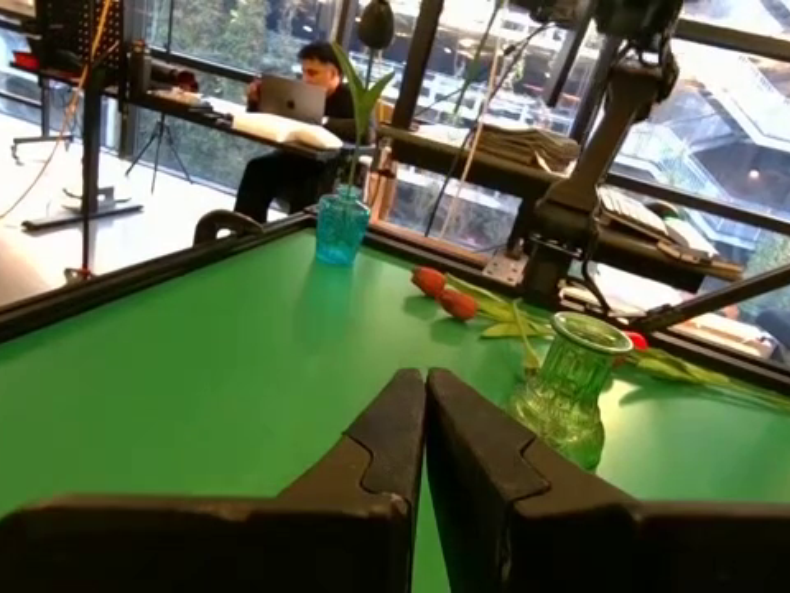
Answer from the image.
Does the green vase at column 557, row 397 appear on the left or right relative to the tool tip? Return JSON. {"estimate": "right"}
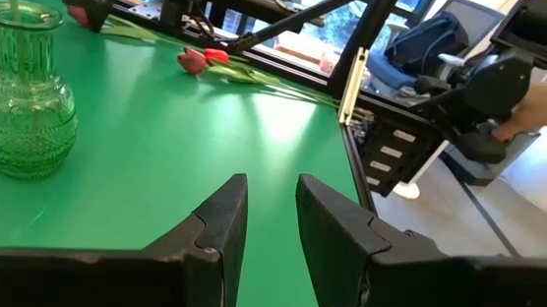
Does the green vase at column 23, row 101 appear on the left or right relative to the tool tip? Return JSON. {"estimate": "left"}
